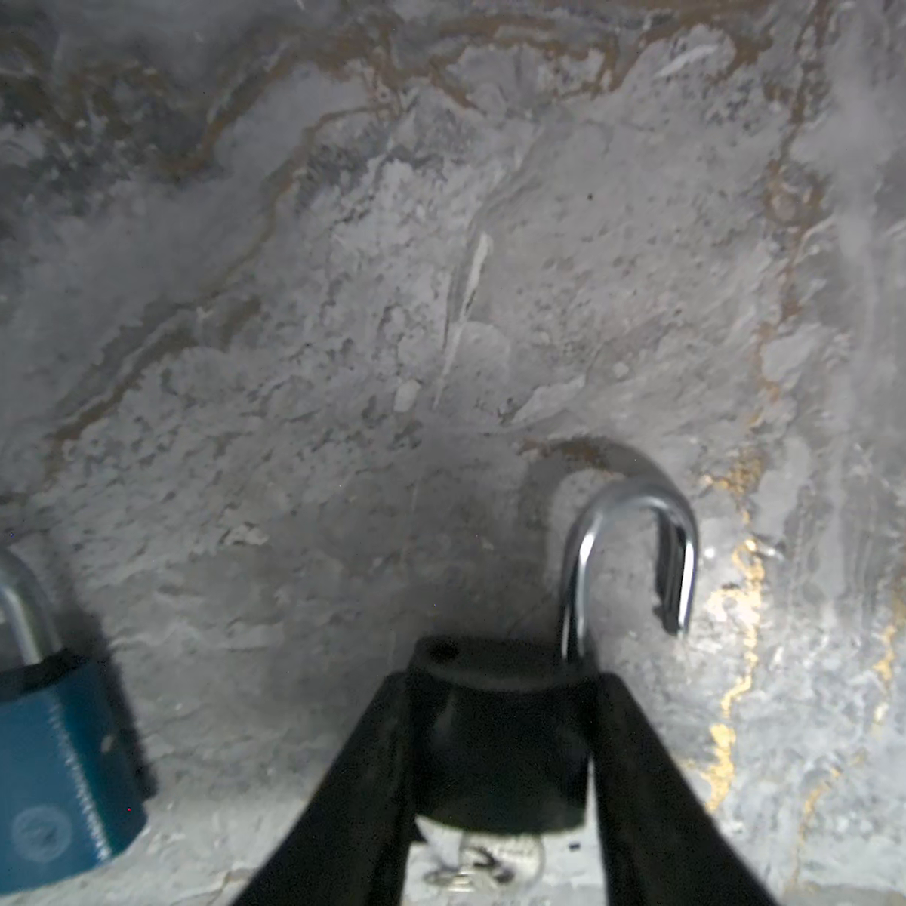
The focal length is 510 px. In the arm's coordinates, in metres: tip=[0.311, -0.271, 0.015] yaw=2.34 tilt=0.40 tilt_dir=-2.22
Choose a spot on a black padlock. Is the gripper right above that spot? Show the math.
Black padlock: at (499, 747)
Going straight down, the gripper lands at: (501, 717)
Gap right in the image ≈ 0.001 m
Gap up in the image ≈ 0.002 m
Image right, in the arm's axes = (cos(yaw), sin(yaw)) = (cos(2.34), sin(2.34)) = (-0.696, 0.718)
Image up, in the arm's axes = (-sin(yaw), cos(yaw)) = (-0.718, -0.696)
Move = gap right × image right + gap up × image up = 0.001 × (-0.696, 0.718) + 0.002 × (-0.718, -0.696) = (-0.002, -0.001) m
Target = tip + move = (0.311, -0.271) + (-0.002, -0.001) = (0.309, -0.272) m
Distance to move = √((-0.002)² + (-0.001)²) = 0.002 m
Lined up (within 0.02 m)? 0.002 < 0.02, so yes
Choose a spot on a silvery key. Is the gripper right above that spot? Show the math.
Silvery key: at (483, 860)
Going straight down, the gripper lands at: (501, 717)
Gap right in the image ≈ -0.004 m
Gap up in the image ≈ -0.034 m
Image right, in the arm's axes = (cos(yaw), sin(yaw)) = (cos(2.34), sin(2.34)) = (-0.696, 0.718)
Image up, in the arm's axes = (-sin(yaw), cos(yaw)) = (-0.718, -0.696)
Move = gap right × image right + gap up × image up = -0.004 × (-0.696, 0.718) + (-0.034) × (-0.718, -0.696) = (0.027, 0.021) m
Target = tip + move = (0.311, -0.271) + (0.027, 0.021) = (0.338, -0.250) m
Distance to move = √(0.027² + 0.021²) = 0.034 m
Lined up (within 0.02 m)? 0.034 ≥ 0.02, so no
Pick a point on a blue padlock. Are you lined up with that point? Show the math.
Blue padlock: at (20, 778)
Going straight down, the gripper lands at: (501, 717)
Gap right in the image ≈ -0.087 m
Gap up in the image ≈ -0.009 m
Image right, in the arm's axes = (cos(yaw), sin(yaw)) = (cos(2.34), sin(2.34)) = (-0.696, 0.718)
Image up, in the arm's axes = (-sin(yaw), cos(yaw)) = (-0.718, -0.696)
Move = gap right × image right + gap up × image up = -0.087 × (-0.696, 0.718) + (-0.009) × (-0.718, -0.696) = (0.067, -0.056) m
Target = tip + move = (0.311, -0.271) + (0.067, -0.056) = (0.378, -0.327) m
Distance to move = √(0.067² + (-0.056)²) = 0.087 m
Lined up (within 0.02 m)? 0.087 ≥ 0.02, so no
